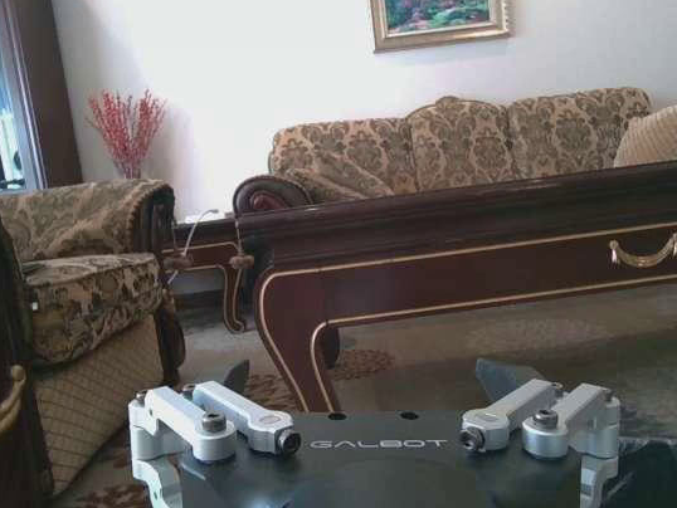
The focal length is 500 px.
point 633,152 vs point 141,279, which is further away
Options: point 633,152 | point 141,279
point 633,152
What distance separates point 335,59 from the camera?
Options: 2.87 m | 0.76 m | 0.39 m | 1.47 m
2.87 m
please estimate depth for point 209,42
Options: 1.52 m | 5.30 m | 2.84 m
2.84 m
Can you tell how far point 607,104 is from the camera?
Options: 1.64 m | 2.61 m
2.61 m
